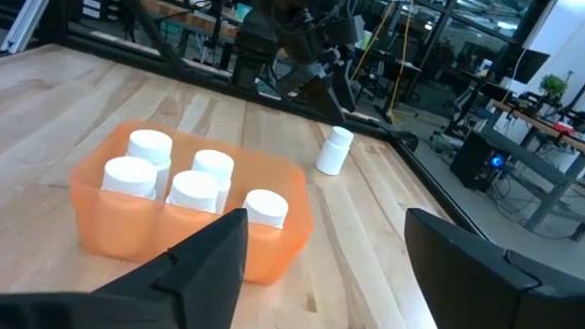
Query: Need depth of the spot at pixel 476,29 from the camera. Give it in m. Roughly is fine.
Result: 3.96
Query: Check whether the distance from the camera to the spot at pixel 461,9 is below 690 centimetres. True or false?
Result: True
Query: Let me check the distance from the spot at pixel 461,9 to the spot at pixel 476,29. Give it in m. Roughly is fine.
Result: 0.30
